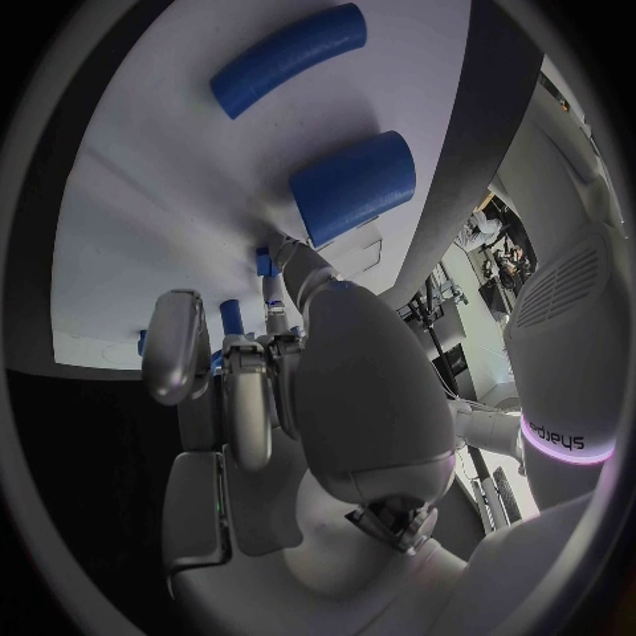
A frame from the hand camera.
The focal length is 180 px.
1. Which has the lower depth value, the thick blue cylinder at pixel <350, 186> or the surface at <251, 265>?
I'd say the thick blue cylinder at pixel <350, 186>.
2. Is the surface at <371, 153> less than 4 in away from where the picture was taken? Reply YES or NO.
YES
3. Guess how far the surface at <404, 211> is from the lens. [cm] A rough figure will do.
I'd say 14 cm.
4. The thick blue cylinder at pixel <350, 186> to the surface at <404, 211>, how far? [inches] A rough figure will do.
It comes to 4 in.
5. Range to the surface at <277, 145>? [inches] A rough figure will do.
Estimated at 3 in.
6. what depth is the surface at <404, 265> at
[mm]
Around 292 mm.
